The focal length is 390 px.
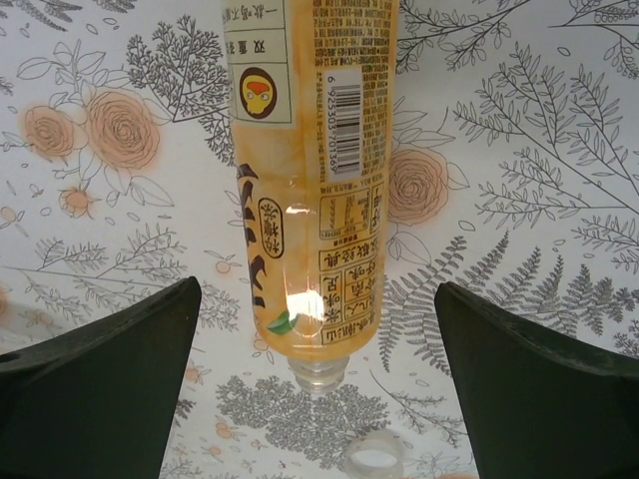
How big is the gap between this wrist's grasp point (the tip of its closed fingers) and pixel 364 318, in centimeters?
3.2

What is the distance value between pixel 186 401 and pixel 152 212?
0.15 metres

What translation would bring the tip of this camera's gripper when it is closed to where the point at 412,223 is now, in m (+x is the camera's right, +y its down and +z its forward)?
(0.048, -0.027, 0.052)

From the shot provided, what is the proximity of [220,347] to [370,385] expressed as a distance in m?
0.10

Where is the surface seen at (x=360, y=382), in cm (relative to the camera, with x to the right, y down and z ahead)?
(2.5, 9.4, 25.3)

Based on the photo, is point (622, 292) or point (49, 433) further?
point (622, 292)

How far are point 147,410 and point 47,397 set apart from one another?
43 mm

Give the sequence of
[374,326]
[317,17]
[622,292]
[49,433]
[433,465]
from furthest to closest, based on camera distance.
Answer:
[433,465] > [622,292] > [374,326] > [317,17] > [49,433]

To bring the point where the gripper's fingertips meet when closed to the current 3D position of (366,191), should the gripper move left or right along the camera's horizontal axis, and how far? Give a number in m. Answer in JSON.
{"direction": "right", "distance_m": 0.018}

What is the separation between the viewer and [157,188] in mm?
211

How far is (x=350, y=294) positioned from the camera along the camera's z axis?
15.8 cm

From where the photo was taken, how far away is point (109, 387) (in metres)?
0.09

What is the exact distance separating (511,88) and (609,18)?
4.1 centimetres

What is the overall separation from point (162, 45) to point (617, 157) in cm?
21.2

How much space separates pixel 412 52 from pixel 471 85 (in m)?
0.03

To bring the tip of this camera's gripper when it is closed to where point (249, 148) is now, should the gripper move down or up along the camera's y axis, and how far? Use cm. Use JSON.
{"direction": "up", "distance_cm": 5.0}

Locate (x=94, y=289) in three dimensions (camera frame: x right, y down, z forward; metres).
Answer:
(-0.145, 0.033, 0.249)

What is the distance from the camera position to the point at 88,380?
78 mm

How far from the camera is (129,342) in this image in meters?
0.10

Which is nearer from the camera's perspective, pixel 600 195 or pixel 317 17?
pixel 317 17

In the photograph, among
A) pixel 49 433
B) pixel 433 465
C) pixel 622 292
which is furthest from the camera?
pixel 433 465

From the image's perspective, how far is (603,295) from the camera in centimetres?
20.4

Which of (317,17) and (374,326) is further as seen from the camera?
(374,326)

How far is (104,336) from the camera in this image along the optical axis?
88 mm

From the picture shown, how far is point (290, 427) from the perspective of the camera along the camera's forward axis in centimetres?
28.1

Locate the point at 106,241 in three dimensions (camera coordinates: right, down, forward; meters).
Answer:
(-0.127, 0.002, 0.231)

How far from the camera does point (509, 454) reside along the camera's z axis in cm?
9.0
